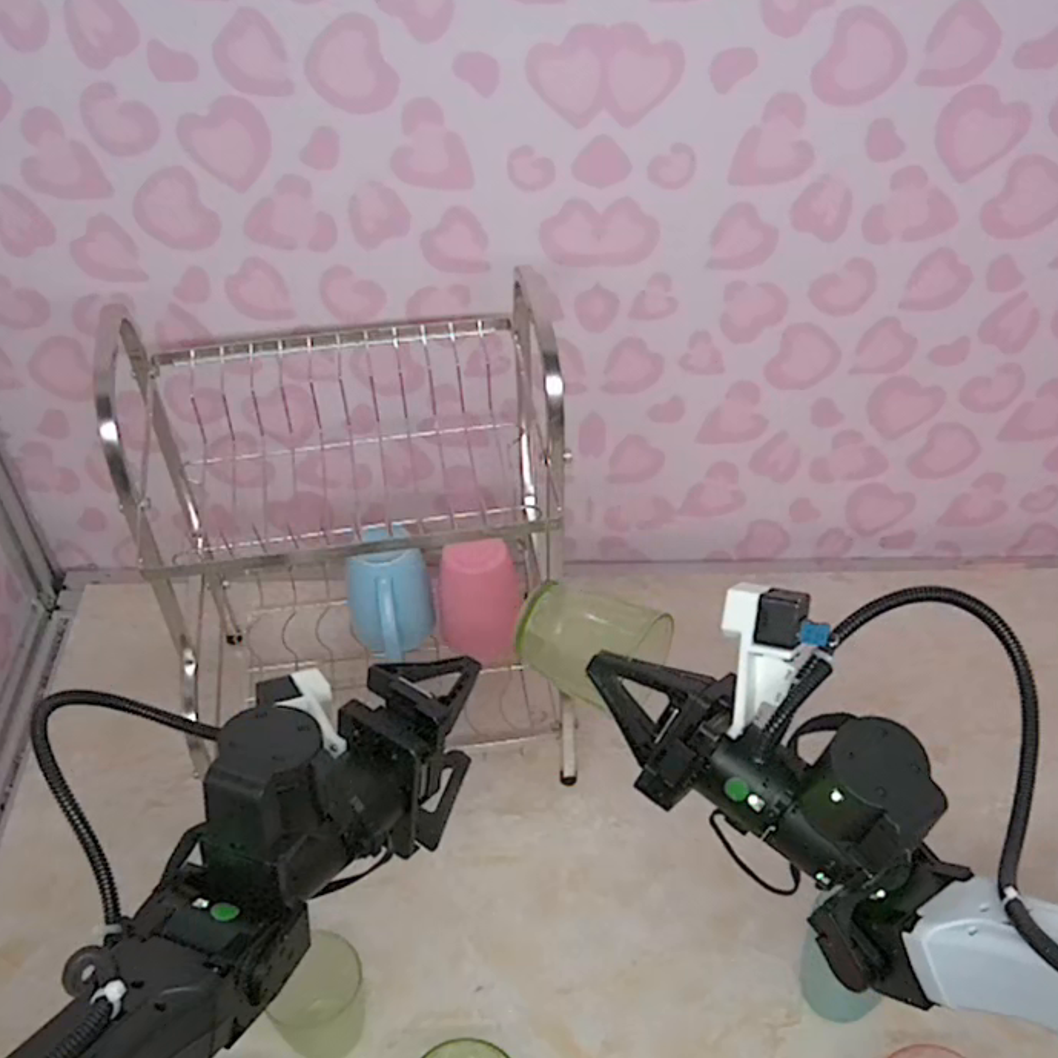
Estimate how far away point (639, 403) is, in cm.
110.9
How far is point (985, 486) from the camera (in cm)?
119.5
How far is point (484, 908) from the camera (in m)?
0.98
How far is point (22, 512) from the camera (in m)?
1.18
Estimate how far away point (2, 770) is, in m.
1.10
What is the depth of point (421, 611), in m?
1.06
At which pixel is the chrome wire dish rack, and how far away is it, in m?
(400, 447), 1.173 m
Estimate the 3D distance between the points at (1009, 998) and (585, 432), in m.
0.70
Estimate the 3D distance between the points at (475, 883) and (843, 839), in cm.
41.7
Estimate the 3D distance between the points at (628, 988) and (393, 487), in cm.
53.8
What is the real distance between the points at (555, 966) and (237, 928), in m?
0.39
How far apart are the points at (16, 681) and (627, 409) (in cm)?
68.9
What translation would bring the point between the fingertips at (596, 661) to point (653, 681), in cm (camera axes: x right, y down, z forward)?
3.5, 1.3, -2.9
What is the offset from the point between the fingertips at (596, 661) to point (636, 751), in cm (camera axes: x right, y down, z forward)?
2.5, 5.9, -1.9
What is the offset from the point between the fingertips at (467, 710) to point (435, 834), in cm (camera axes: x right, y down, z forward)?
-2.0, 8.4, -2.8
